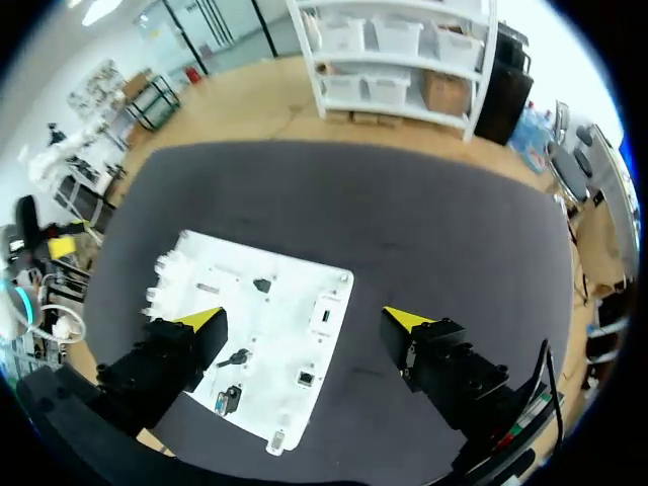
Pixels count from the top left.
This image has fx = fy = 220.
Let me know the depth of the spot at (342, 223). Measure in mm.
290
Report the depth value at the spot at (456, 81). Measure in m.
0.773
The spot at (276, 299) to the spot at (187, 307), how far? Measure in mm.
151
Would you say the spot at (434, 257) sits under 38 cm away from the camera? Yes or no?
Yes.
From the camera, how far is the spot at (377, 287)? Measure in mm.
247
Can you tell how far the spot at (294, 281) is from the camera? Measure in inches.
10.4
